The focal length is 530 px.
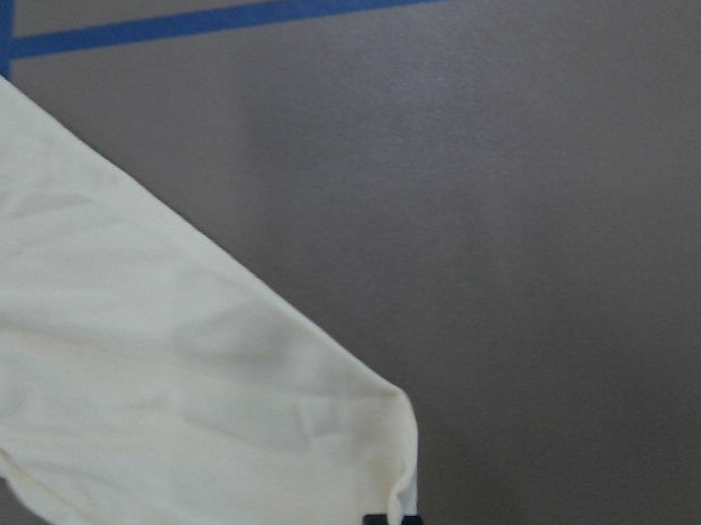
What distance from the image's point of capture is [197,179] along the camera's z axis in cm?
19.9

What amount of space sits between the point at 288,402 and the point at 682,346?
0.422ft

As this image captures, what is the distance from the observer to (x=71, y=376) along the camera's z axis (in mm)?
189

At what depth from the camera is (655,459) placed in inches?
6.46

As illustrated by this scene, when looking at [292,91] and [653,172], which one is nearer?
[653,172]

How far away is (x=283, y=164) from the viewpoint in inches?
7.70

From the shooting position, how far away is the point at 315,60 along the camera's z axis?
0.661 feet

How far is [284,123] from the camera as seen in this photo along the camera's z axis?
0.20 m

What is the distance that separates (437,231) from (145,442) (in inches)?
4.89

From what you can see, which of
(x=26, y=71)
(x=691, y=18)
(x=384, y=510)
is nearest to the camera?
(x=384, y=510)

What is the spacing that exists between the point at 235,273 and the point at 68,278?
0.211 ft

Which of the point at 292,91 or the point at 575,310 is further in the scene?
the point at 292,91

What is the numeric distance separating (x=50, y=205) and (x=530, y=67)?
0.617ft

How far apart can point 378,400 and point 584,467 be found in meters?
0.07

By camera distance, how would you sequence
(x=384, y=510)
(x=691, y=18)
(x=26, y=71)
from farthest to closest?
1. (x=26, y=71)
2. (x=691, y=18)
3. (x=384, y=510)

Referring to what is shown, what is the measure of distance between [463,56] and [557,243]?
77 millimetres

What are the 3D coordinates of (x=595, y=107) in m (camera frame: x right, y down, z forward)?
(0.086, -0.055, 0.186)

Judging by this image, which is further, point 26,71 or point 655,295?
point 26,71

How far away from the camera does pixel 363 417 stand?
0.17 metres

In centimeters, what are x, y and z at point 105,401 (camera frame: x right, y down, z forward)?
(-8.6, 4.9, 18.5)

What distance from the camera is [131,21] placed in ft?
0.70

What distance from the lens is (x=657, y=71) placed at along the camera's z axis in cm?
18.6

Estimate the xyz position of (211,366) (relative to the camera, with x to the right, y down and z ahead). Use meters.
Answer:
(-0.048, 0.036, 0.183)
